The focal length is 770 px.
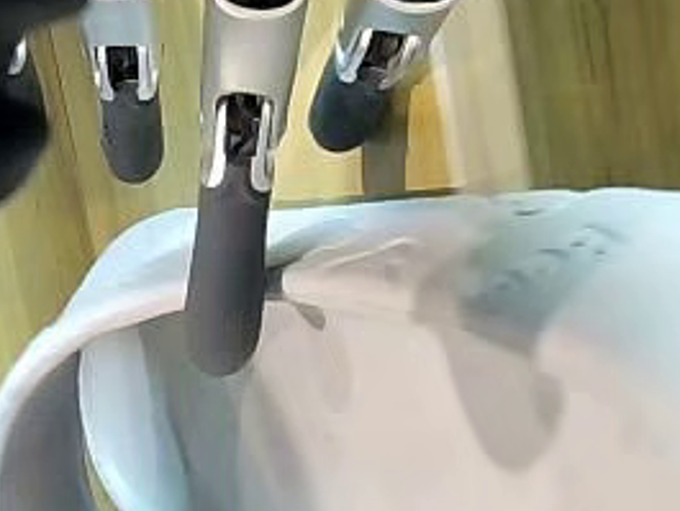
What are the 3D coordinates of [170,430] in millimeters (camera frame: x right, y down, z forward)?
(-45, 47, 206)

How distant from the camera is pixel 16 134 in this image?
5.6 cm

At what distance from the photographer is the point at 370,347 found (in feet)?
0.583

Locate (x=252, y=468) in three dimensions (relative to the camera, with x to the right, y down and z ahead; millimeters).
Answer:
(-22, 53, 196)

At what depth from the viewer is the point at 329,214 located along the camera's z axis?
16.4cm

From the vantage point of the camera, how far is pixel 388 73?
141 millimetres

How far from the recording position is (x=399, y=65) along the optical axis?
13.9 cm

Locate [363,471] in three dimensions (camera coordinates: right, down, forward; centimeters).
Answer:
(0.4, 4.8, 18.2)

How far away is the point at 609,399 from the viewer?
128 millimetres

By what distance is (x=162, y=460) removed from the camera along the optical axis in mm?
210

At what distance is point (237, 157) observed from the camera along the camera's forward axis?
12.5cm

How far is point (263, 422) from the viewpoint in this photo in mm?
192
